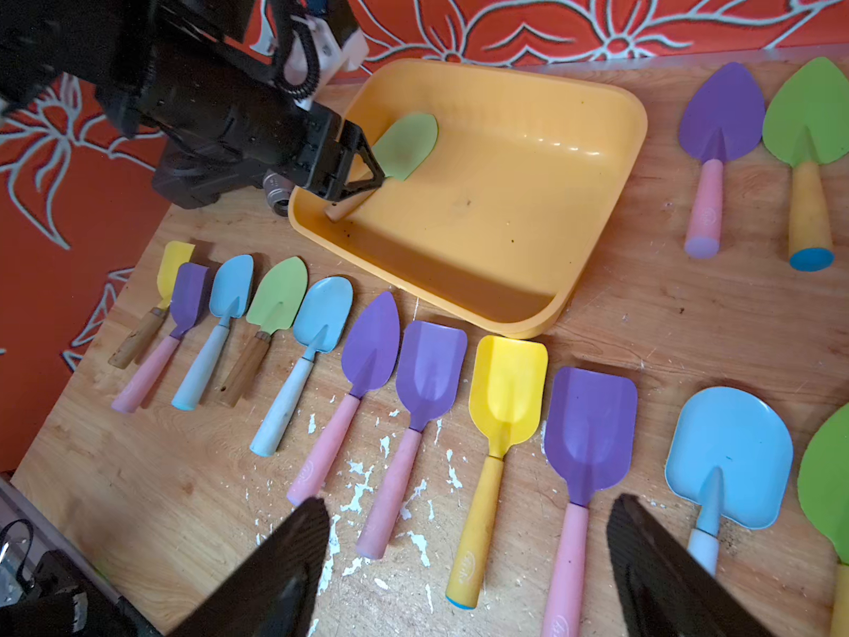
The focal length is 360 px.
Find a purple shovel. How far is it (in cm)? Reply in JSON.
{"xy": [723, 118], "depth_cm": 36.2}
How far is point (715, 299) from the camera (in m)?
0.315
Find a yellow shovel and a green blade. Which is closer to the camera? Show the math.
Yellow shovel: at (176, 249), depth: about 55.8 cm
Green blade: at (812, 121), depth: about 33.4 cm
Depths: 33.4 < 55.8
Closer to the camera: green blade
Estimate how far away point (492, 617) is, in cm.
28.6
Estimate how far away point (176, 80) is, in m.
0.244
